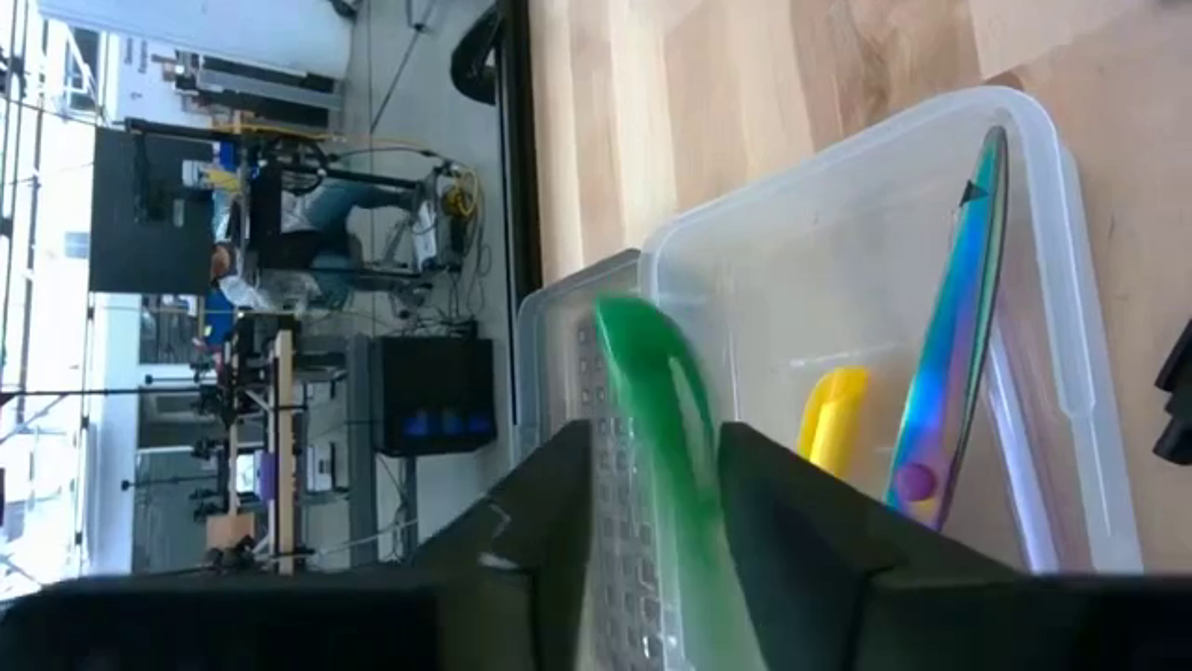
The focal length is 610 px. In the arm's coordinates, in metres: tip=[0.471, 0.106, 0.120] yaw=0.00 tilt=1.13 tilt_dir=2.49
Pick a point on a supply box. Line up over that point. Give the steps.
Supply box: pixel (1043, 245)
Spot straight below the gripper: (945, 456)
Offset right in the picture ≈ 0.031 m
Offset up in the picture ≈ 0.046 m
Picture right, in the arm's axes = (cos(yaw), sin(yaw)) = (cos(0.00), sin(0.00)) = (1.000, 0.000)
Picture up, in the arm's axes = (-sin(yaw), cos(yaw)) = (0.000, 1.000)
Move = offset right × picture right + offset up × picture up = 0.031 × (1.000, 0.000) + 0.046 × (0.000, 1.000) = (0.031, 0.046) m
Goal = tip + move = (0.471, 0.106) + (0.031, 0.046) = (0.502, 0.152) m
Length of the move = √(0.031² + 0.046²) = 0.055 m
Lined up to begin with (within 0.02 m)? 0.055 ≥ 0.02, so no
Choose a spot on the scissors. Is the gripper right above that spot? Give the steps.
Scissors: pixel (950, 325)
Spot straight below the gripper: (945, 456)
Offset right in the picture ≈ 0.008 m
Offset up in the picture ≈ 0.032 m
Picture right, in the arm's axes = (cos(yaw), sin(yaw)) = (cos(0.00), sin(0.00)) = (1.000, 0.000)
Picture up, in the arm's axes = (-sin(yaw), cos(yaw)) = (0.000, 1.000)
Move = offset right × picture right + offset up × picture up = 0.008 × (1.000, 0.000) + 0.032 × (0.000, 1.000) = (0.008, 0.032) m
Goal = tip + move = (0.471, 0.106) + (0.008, 0.032) = (0.479, 0.138) m
Length of the move = √(0.008² + 0.032²) = 0.033 m
Lined up (within 0.02 m)? 0.033 ≥ 0.02, so no
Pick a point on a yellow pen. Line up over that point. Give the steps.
Yellow pen: pixel (829, 420)
Spot straight below the gripper: (945, 456)
Offset right in the picture ≈ -0.036 m
Offset up in the picture ≈ 0.012 m
Picture right, in the arm's axes = (cos(yaw), sin(yaw)) = (cos(0.00), sin(0.00)) = (1.000, 0.000)
Picture up, in the arm's axes = (-sin(yaw), cos(yaw)) = (0.000, 1.000)
Move = offset right × picture right + offset up × picture up = -0.036 × (1.000, 0.000) + 0.012 × (0.000, 1.000) = (-0.036, 0.012) m
Goal = tip + move = (0.471, 0.106) + (-0.036, 0.012) = (0.435, 0.118) m
Length of the move = √((-0.036)² + 0.012²) = 0.038 m
Lined up to begin with (within 0.02 m)? 0.038 ≥ 0.02, so no
